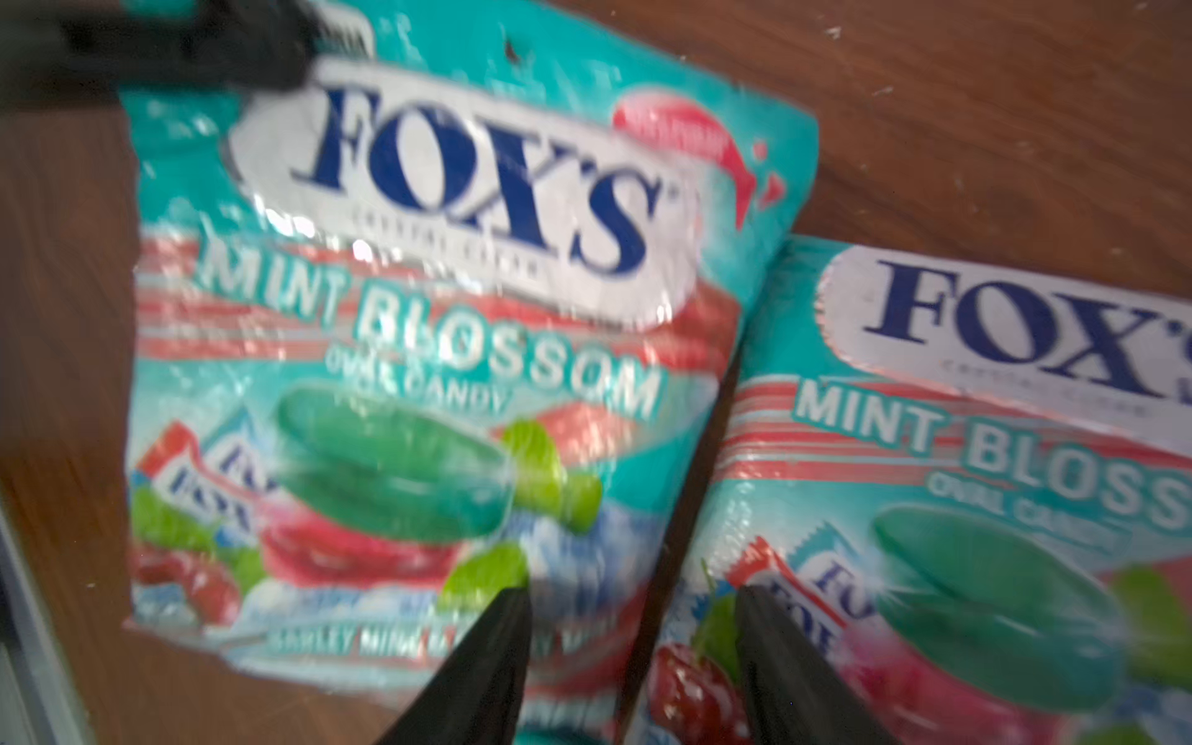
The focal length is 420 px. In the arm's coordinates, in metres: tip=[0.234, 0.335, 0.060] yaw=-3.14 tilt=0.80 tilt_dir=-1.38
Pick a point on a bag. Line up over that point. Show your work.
Bag: at (457, 249)
Going straight down, the gripper lands at: (618, 611)
Offset right in the picture ≈ -0.030 m
Offset up in the picture ≈ 0.071 m
Picture right, in the arm's axes = (cos(yaw), sin(yaw)) = (cos(-3.14), sin(-3.14)) = (-1.000, -0.002)
Picture up, in the arm's axes = (-sin(yaw), cos(yaw)) = (0.002, -1.000)
Move = offset right × picture right + offset up × picture up = -0.030 × (-1.000, -0.002) + 0.071 × (0.002, -1.000) = (0.030, -0.071) m
Target = tip + move = (0.234, 0.335) + (0.030, -0.071) = (0.264, 0.264) m
Distance to move = √(0.030² + (-0.071)²) = 0.077 m
Lined up already (within 0.02 m)? 0.077 ≥ 0.02, so no
